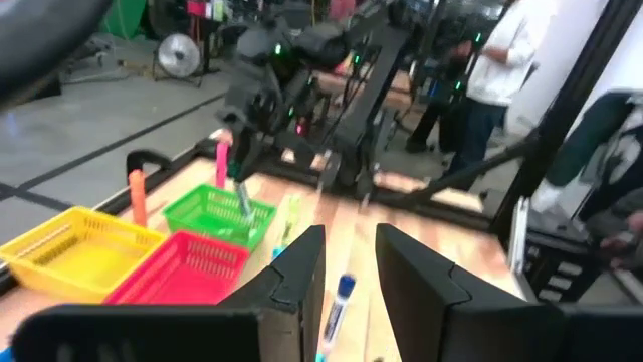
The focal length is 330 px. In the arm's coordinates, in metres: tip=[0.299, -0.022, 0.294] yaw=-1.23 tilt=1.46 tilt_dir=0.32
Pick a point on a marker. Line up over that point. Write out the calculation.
Marker: at (347, 281)
Where the gripper would land: below the picture
Error right in the picture ≈ 0.044 m
Error up in the picture ≈ 0.182 m
Picture right, in the arm's axes = (cos(yaw), sin(yaw)) = (cos(-1.23), sin(-1.23)) = (0.334, -0.942)
Picture up, in the arm's axes = (-sin(yaw), cos(yaw)) = (0.942, 0.334)
Move = error right × picture right + error up × picture up = 0.044 × (0.334, -0.942) + 0.182 × (0.942, 0.334) = (0.186, 0.019) m
Target = tip + move = (0.299, -0.022) + (0.186, 0.019) = (0.485, -0.003) m
Distance to move = √(0.186² + 0.019²) = 0.187 m
Lined up before moving (within 0.02 m)? 0.187 ≥ 0.02, so no
